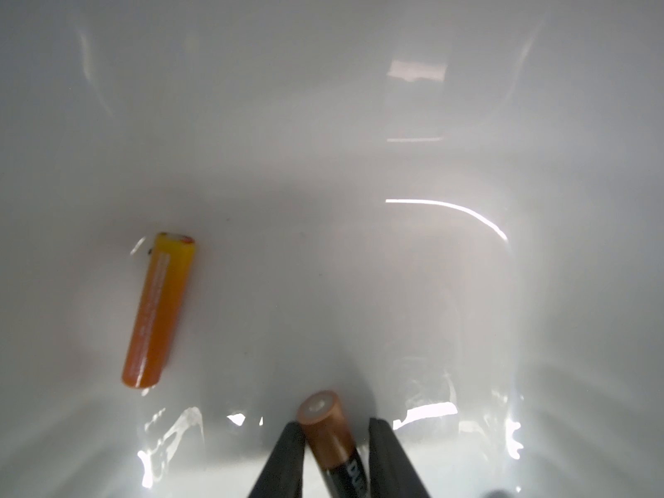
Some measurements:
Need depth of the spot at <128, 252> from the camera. 8.1 cm
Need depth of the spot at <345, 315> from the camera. 8.5 cm
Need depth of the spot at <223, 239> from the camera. 8.1 cm
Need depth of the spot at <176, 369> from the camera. 8.5 cm
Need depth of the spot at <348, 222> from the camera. 8.2 cm
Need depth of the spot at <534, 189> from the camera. 8.0 cm
